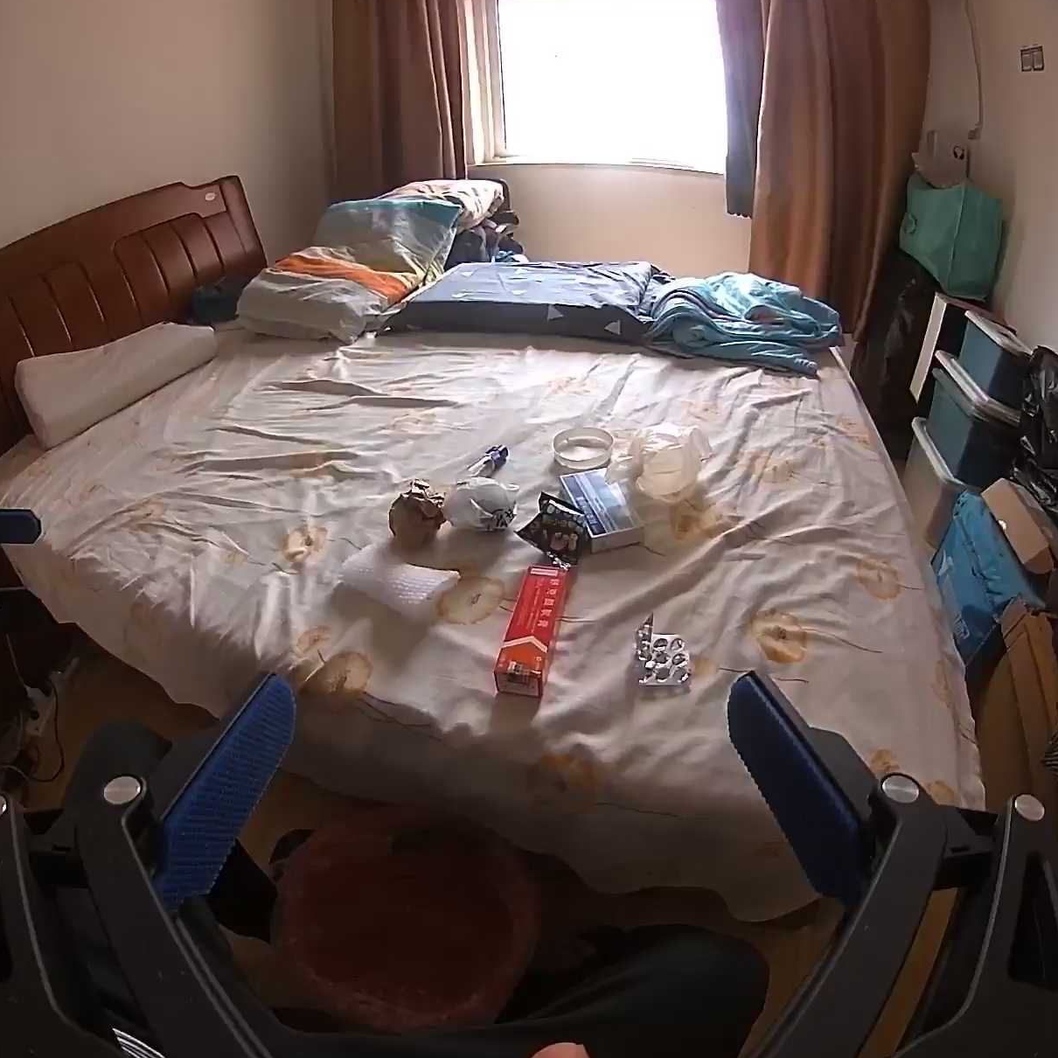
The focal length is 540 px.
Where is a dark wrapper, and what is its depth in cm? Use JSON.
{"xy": [558, 526], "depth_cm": 60.3}
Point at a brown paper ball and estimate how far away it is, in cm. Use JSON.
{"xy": [418, 511], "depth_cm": 62.1}
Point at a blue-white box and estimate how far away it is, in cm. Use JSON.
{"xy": [606, 504], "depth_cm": 64.8}
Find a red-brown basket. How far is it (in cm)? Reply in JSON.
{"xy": [409, 914], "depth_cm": 54.6}
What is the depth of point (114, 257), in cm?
127.9
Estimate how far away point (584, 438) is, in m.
0.807
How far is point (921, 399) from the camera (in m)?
1.492
